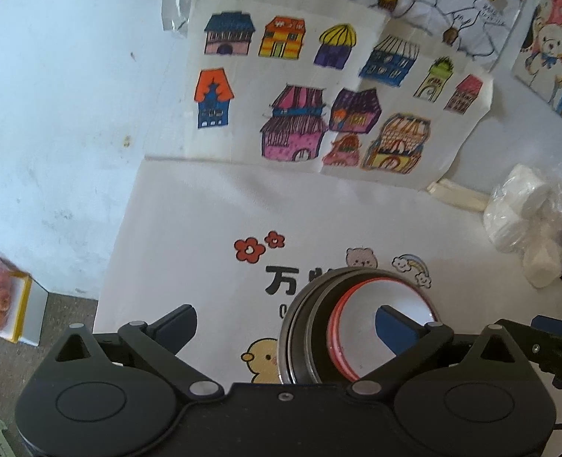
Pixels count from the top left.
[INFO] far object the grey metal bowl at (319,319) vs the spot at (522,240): spot at (522,240)
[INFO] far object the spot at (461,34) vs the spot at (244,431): spot at (461,34)
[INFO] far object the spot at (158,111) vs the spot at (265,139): spot at (265,139)
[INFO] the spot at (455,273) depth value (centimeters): 32.4
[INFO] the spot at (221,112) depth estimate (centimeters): 30.4
